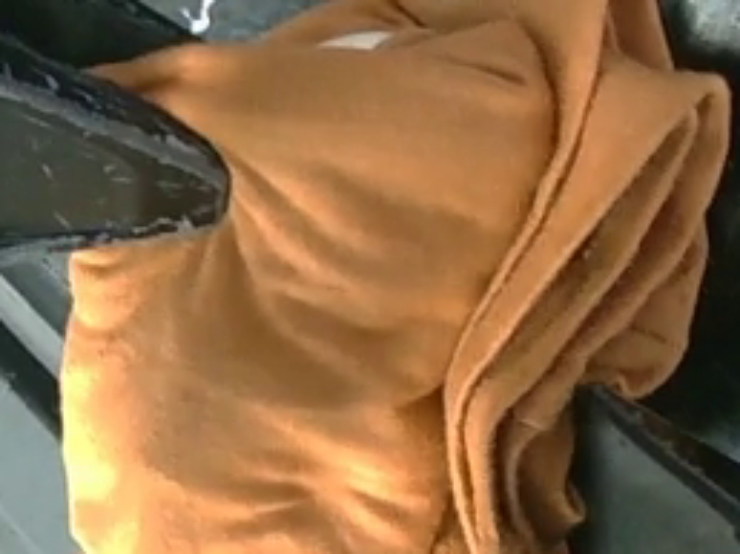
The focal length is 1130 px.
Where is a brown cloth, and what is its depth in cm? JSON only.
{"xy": [319, 388], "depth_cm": 14.5}
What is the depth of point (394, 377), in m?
0.144
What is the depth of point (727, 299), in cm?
14.2
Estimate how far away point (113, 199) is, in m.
0.136
